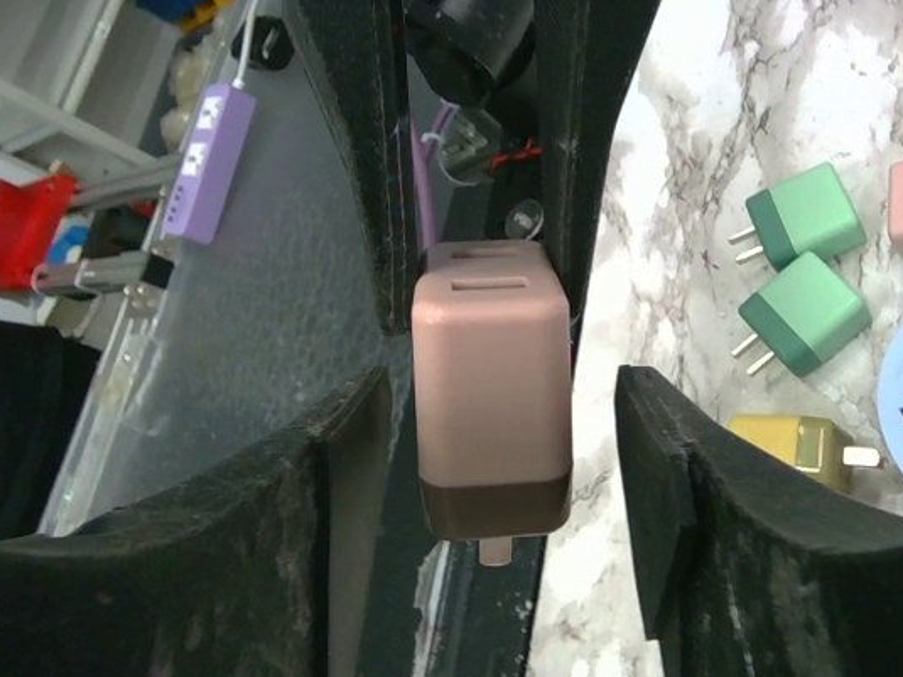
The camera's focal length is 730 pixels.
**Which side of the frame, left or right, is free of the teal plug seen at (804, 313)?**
left

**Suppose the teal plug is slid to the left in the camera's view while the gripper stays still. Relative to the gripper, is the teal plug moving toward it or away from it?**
toward it

